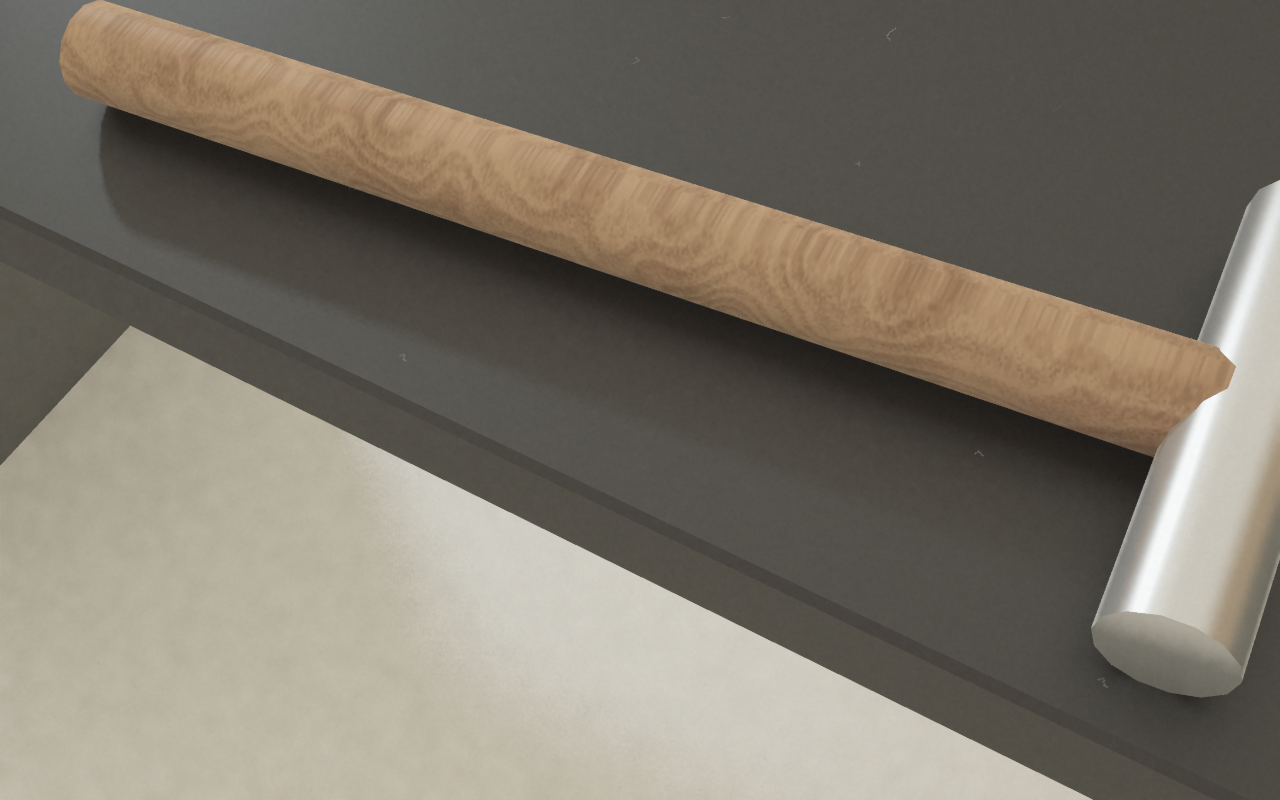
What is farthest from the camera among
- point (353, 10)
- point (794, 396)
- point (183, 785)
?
point (183, 785)

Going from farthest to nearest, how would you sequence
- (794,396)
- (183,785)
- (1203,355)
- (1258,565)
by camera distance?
(183,785) > (794,396) > (1203,355) > (1258,565)

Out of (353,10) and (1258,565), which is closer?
(1258,565)

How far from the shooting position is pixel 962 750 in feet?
3.87

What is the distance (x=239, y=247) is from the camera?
0.38 metres

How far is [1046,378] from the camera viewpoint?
314mm

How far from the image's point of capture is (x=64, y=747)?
4.068 ft

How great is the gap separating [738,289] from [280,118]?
11.7 cm

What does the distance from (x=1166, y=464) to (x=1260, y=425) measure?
0.02m

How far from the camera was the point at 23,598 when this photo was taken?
1.32m

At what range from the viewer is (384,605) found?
1.29 metres

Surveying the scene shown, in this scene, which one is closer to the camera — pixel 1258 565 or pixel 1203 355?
pixel 1258 565

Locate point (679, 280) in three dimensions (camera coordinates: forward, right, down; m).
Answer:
(0.342, 0.008, -0.026)

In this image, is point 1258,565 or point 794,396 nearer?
point 1258,565

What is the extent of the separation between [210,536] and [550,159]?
3.470 feet

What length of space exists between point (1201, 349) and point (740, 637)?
3.142 feet

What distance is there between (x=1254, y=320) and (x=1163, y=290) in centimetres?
3.9

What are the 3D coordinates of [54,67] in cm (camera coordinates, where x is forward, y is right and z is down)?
(41.9, -15.4, -8.7)

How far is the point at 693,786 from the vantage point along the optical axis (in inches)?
46.51

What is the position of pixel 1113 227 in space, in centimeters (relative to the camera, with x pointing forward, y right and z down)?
(36.0, 10.7, -3.9)

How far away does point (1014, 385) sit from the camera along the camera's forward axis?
31.8 cm

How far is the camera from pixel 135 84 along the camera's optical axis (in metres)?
0.39
